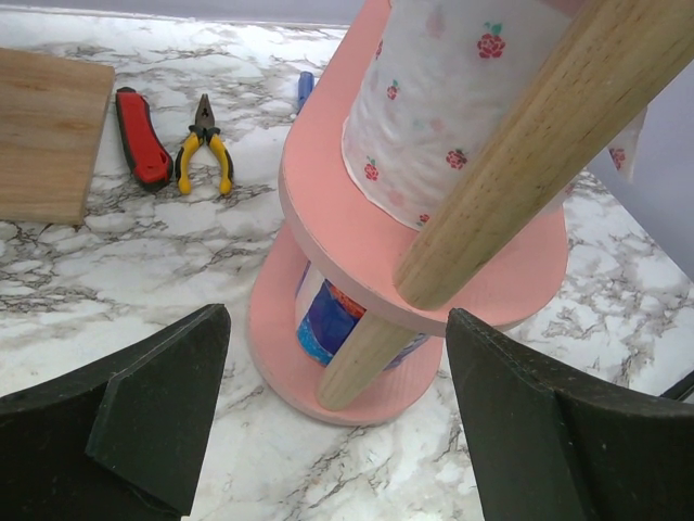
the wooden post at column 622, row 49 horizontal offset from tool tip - 7 cm to the right
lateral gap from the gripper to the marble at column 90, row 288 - 21 cm to the left
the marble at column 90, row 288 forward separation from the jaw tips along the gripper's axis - 13 cm
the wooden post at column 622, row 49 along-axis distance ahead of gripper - 2 cm
